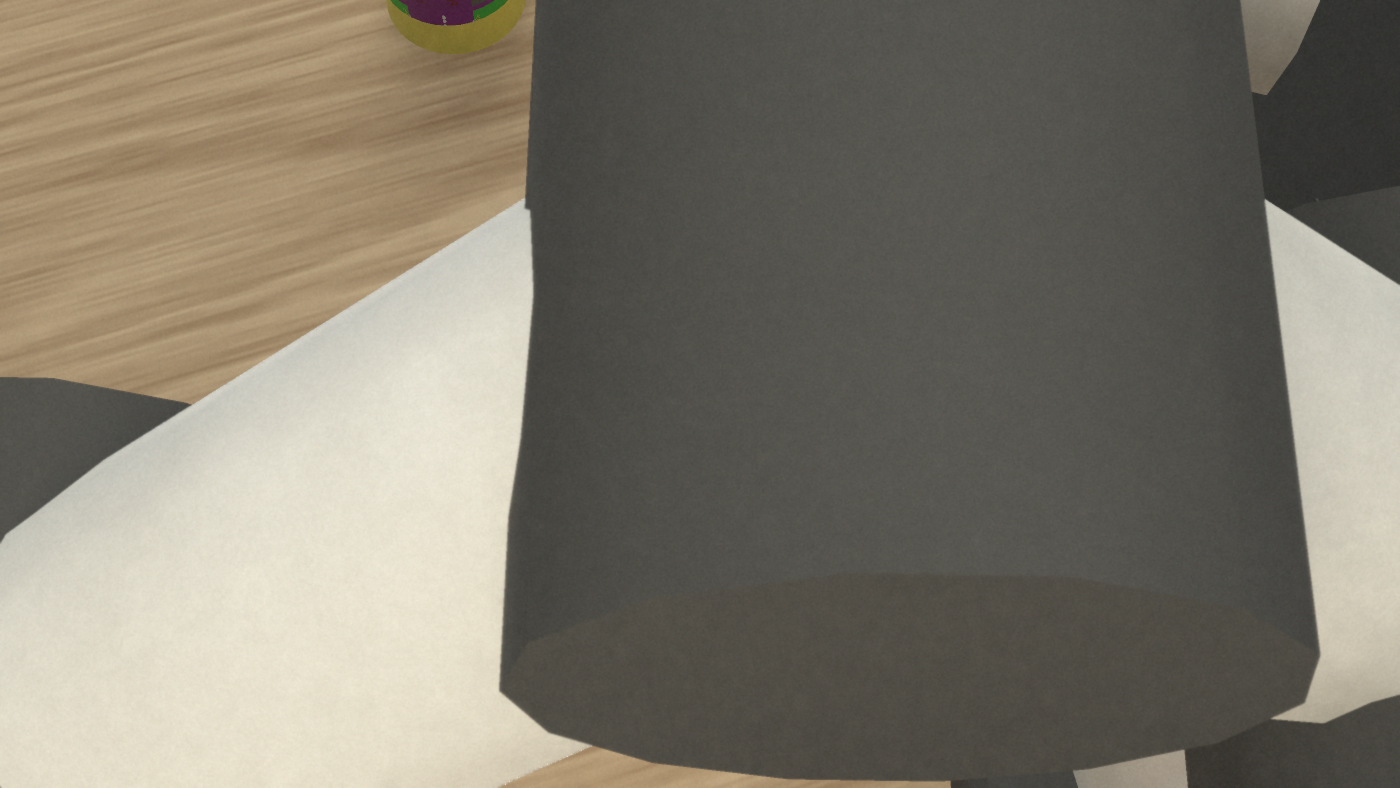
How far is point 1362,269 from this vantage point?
0.261 metres

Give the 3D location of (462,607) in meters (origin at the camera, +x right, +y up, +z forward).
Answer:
(-0.028, -0.025, 0.226)

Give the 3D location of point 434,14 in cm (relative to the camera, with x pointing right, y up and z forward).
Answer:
(-7.7, 11.0, 55.3)

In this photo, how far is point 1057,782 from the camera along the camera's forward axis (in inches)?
17.76

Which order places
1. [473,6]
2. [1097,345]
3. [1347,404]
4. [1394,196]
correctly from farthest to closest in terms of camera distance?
[473,6] > [1394,196] > [1347,404] > [1097,345]

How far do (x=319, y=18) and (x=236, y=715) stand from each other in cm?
37.1

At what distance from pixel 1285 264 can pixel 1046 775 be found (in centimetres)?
24.3

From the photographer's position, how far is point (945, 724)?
0.735ft

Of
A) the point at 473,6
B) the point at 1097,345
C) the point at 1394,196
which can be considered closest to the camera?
the point at 1097,345

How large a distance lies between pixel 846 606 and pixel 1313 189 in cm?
41.6

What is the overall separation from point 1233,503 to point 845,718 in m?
0.057

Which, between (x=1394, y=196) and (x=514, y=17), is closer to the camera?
(x=1394, y=196)

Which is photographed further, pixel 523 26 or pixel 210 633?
pixel 523 26

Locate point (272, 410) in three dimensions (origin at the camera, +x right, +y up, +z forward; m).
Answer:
(-0.055, -0.002, 0.245)

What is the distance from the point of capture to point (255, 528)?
238mm

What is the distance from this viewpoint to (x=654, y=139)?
0.659 feet

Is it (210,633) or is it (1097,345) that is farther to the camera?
(210,633)

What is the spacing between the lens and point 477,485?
221mm

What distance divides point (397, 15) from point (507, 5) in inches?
1.30

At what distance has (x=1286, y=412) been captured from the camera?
0.672ft

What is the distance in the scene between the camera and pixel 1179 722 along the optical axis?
22.2 centimetres

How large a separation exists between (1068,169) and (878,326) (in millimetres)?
27

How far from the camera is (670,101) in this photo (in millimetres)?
201
